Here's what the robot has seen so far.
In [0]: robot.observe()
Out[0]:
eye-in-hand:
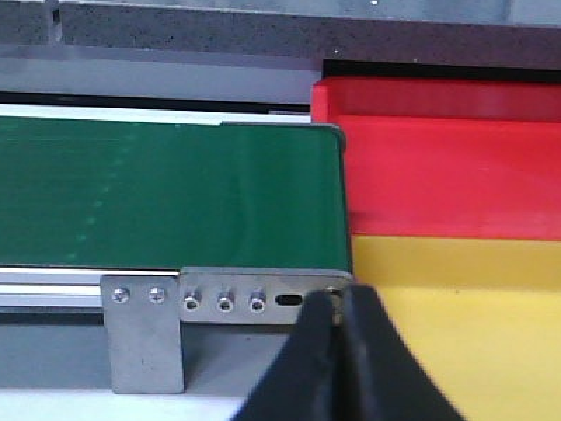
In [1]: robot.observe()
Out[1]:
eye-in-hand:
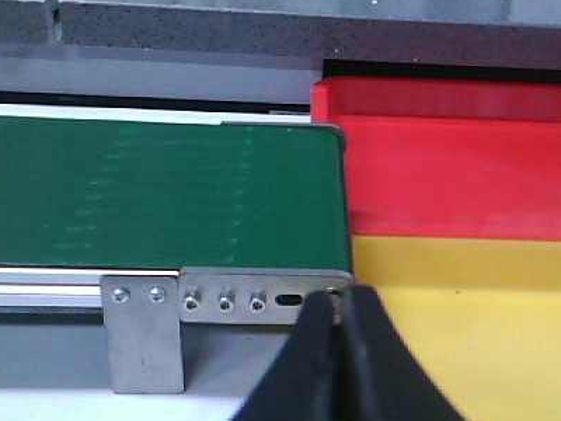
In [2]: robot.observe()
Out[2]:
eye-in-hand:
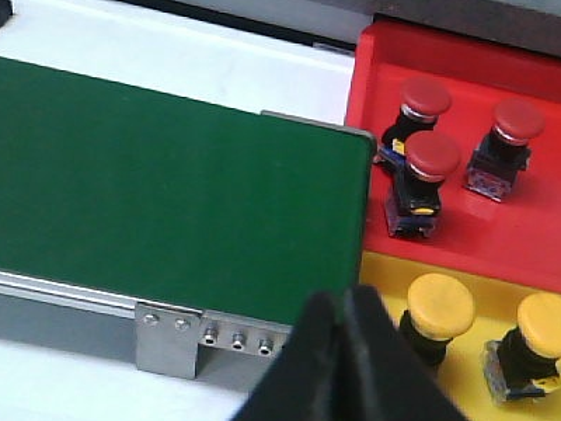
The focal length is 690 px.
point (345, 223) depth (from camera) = 0.404 metres
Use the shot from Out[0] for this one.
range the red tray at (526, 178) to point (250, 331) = 0.267 metres
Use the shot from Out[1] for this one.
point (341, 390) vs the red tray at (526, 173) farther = the red tray at (526, 173)
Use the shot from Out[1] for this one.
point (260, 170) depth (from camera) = 0.388 metres
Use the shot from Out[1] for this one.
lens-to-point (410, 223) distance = 0.409 metres
